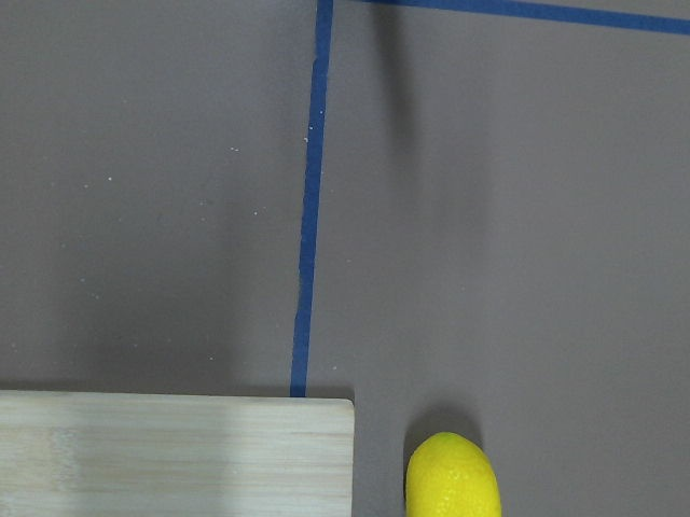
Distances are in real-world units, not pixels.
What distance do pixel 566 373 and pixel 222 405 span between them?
0.722 ft

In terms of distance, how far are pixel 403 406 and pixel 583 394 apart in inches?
4.68

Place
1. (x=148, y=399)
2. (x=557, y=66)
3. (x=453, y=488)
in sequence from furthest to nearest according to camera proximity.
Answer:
(x=557, y=66)
(x=148, y=399)
(x=453, y=488)

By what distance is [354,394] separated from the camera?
31.7cm

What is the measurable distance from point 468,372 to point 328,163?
161 mm

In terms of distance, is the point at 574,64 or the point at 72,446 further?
the point at 574,64

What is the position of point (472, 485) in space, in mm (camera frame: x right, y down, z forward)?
(71, 128, 279)

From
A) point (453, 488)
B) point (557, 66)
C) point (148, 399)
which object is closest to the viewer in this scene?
point (453, 488)

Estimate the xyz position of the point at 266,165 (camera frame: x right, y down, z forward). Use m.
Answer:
(-0.050, -0.058, 0.313)

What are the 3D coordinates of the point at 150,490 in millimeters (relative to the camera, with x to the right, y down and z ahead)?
(-117, 140, 297)

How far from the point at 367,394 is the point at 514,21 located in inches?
10.17

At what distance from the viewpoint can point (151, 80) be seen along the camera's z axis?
1.013ft

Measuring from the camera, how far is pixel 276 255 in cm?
31.4

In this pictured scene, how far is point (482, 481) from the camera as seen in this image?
0.921 feet

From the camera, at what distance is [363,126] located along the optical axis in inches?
12.44

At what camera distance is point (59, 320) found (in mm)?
308

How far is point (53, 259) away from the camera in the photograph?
0.31 m

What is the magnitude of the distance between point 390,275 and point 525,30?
0.591 feet

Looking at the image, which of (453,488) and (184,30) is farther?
(184,30)

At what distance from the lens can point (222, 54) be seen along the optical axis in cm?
31.1

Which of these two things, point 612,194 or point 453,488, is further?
point 612,194

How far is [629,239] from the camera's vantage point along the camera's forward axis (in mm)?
326

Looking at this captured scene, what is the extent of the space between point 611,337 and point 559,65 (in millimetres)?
181
